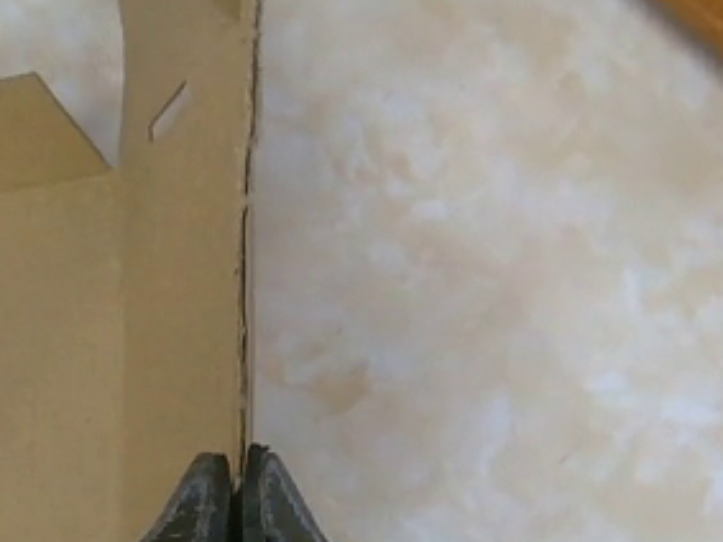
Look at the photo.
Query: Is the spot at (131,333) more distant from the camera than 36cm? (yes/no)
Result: No
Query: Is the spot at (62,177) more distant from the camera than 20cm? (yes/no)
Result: Yes
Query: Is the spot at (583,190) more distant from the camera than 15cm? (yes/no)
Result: Yes
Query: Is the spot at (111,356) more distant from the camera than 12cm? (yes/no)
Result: Yes
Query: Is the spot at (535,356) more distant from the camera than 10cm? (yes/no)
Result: Yes
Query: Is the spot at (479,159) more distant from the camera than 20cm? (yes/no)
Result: Yes
